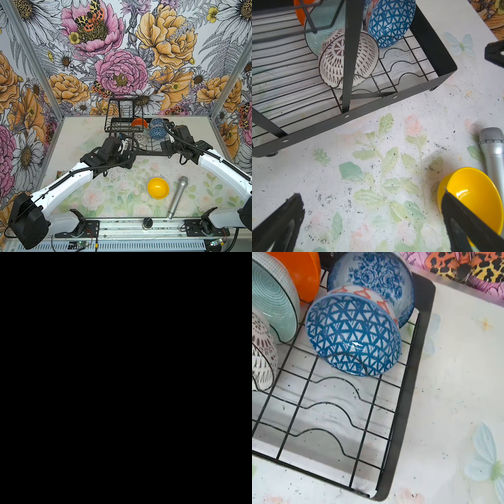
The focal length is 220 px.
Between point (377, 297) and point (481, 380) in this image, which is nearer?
point (377, 297)

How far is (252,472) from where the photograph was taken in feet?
0.777

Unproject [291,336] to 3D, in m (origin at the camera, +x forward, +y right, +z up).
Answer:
(0.281, -0.115, 0.049)

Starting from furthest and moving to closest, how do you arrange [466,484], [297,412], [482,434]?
[482,434], [466,484], [297,412]

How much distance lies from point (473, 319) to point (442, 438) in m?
0.221

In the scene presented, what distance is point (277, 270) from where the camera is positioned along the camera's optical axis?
231 millimetres

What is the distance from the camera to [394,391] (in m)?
0.308

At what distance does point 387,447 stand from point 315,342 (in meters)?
0.158

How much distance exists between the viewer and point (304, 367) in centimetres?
29.4

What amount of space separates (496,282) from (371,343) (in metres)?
0.308

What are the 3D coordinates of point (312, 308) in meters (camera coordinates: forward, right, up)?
(0.241, -0.074, 0.070)

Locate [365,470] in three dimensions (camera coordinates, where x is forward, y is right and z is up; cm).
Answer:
(26.6, -1.7, -11.2)

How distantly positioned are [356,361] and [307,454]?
136mm

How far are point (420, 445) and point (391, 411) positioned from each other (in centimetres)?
6.6

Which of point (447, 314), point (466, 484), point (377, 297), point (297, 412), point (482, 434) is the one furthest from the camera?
point (447, 314)

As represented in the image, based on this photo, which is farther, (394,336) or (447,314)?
(447,314)

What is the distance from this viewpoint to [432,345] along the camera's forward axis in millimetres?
379

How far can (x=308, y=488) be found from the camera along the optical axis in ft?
0.807

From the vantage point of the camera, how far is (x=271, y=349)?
22.1cm

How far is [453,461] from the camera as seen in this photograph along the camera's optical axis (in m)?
0.308

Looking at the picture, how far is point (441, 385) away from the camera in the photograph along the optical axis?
1.156 feet

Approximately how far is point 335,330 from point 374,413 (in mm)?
120

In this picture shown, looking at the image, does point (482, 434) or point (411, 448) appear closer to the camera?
point (411, 448)
